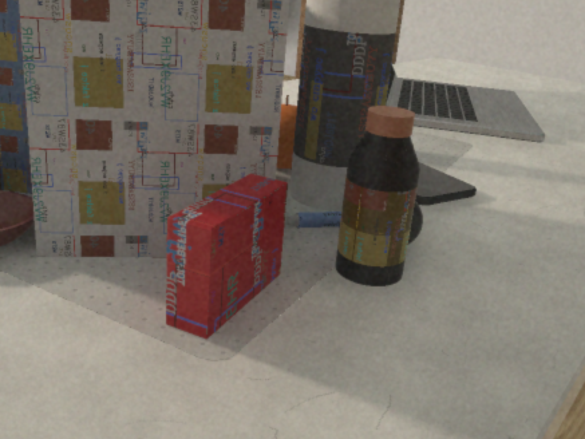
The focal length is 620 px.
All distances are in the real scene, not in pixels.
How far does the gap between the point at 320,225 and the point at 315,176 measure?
2.07 inches

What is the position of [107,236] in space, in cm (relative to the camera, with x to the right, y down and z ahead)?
(-12.4, 1.1, 41.7)

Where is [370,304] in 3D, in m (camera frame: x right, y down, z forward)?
(0.049, 0.054, 0.396)

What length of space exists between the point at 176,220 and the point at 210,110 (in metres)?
0.10

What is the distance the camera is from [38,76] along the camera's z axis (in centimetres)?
36.8

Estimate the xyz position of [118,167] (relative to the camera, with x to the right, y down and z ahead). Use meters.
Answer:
(-0.112, -0.033, 0.399)

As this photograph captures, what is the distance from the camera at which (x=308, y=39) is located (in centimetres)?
49.8

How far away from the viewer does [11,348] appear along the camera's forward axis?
1.065ft

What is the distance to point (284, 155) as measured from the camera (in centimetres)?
59.7

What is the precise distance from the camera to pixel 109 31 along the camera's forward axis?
0.36 m

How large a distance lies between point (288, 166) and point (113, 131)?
0.814ft

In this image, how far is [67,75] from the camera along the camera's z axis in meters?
0.37

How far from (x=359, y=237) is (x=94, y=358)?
0.587 ft

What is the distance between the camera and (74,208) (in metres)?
0.41

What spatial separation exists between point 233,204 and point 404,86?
0.76 meters

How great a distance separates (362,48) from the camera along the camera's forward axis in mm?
481

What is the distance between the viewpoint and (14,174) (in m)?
0.51
